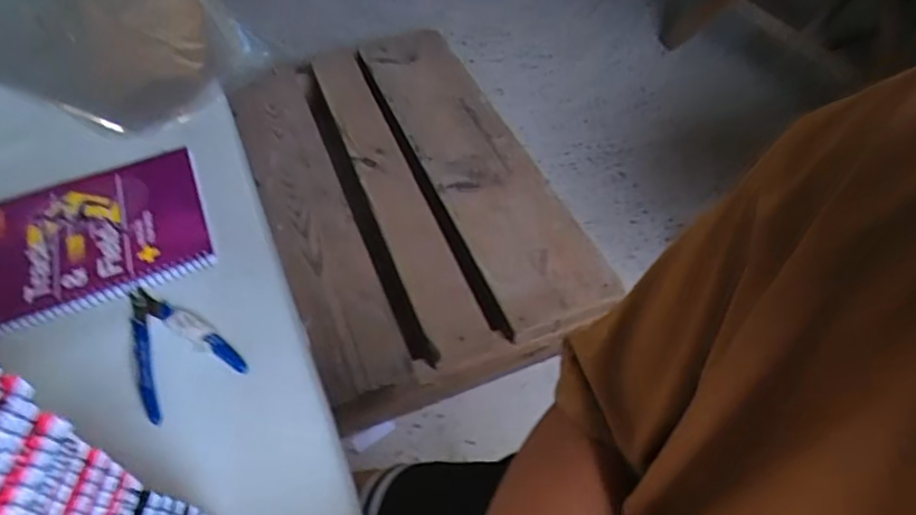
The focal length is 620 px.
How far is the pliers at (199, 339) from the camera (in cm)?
45.8
